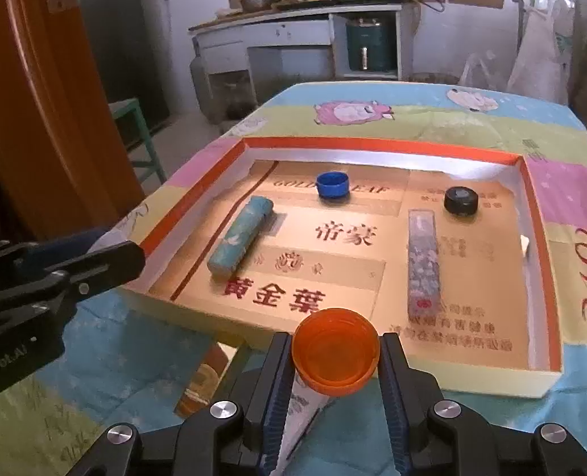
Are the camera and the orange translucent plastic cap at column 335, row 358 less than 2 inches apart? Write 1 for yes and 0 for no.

0

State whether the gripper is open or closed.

Closed around an object

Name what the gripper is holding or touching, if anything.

A round, shiny orange-red cap-like object

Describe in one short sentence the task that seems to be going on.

The gripper seems to be moving a round orange-red object into or out of the shallow box on the table.

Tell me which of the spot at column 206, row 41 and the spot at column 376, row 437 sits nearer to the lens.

The spot at column 376, row 437.

